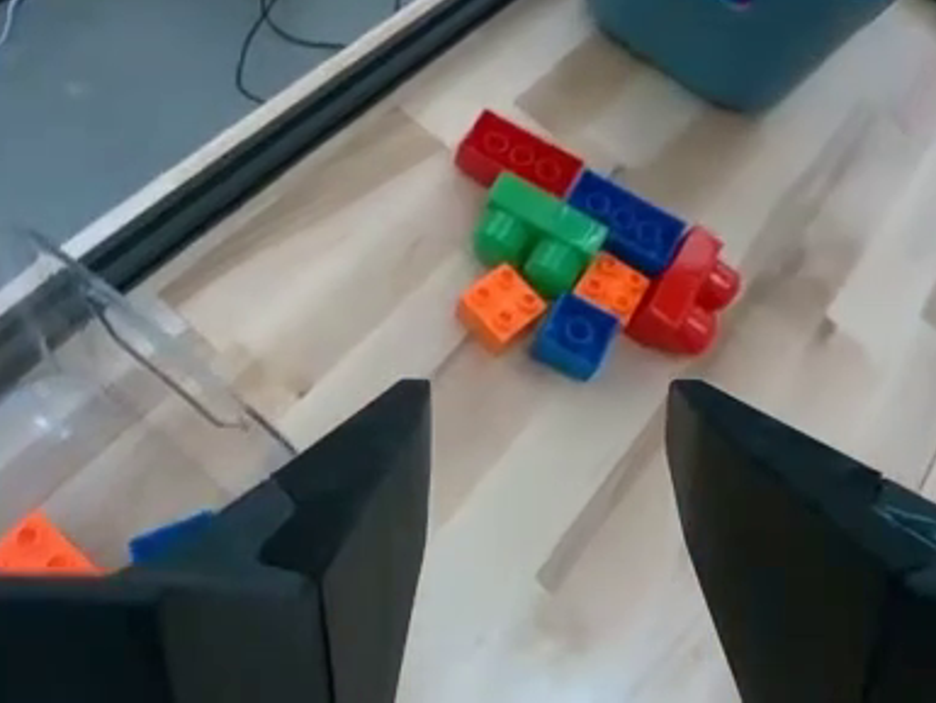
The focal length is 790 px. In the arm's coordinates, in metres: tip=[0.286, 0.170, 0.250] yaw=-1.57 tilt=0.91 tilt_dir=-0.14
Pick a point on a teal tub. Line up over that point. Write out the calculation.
Teal tub: at (767, 8)
Going straight down, the gripper lands at: (395, 639)
Offset right in the picture ≈ 0.175 m
Offset up in the picture ≈ 0.305 m
Picture right, in the arm's axes = (cos(yaw), sin(yaw)) = (cos(-1.57), sin(-1.57)) = (0.001, -1.000)
Picture up, in the arm's axes = (-sin(yaw), cos(yaw)) = (1.000, 0.001)
Move = offset right * picture right + offset up * picture up = 0.175 * (0.001, -1.000) + 0.305 * (1.000, 0.001) = (0.305, -0.175) m
Target = tip + move = (0.286, 0.170) + (0.305, -0.175) = (0.591, -0.005) m
Distance to move = sqrt(0.305^2 + (-0.175)^2) = 0.352 m
Lined up before moving (within 0.02 m)? 0.352 >= 0.02, so no
